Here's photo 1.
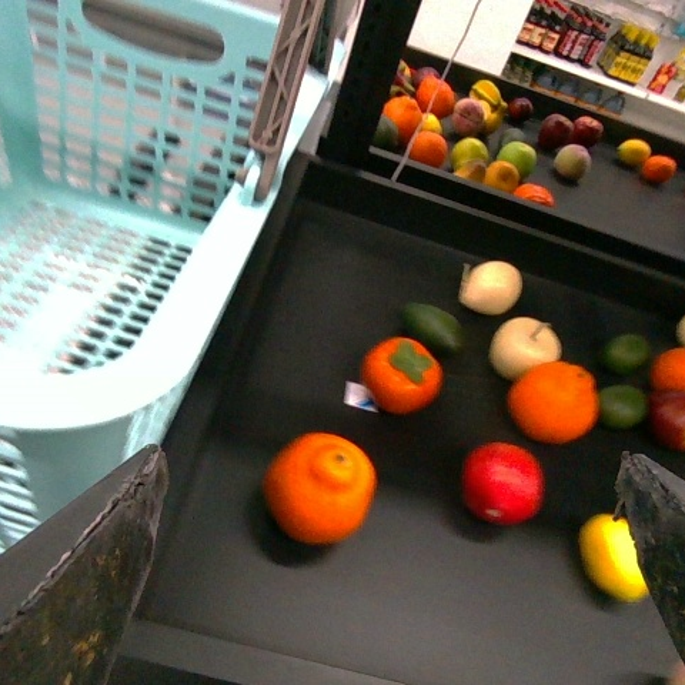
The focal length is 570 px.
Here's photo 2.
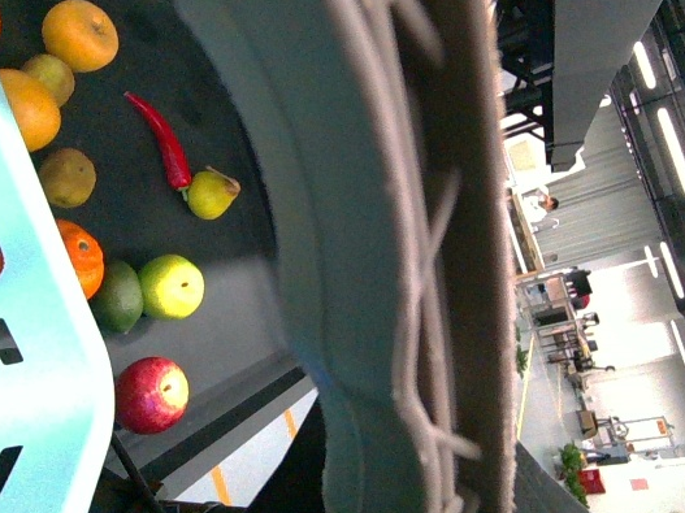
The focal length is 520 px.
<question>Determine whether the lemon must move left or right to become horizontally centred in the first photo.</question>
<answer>left</answer>
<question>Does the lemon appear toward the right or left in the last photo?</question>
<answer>left</answer>
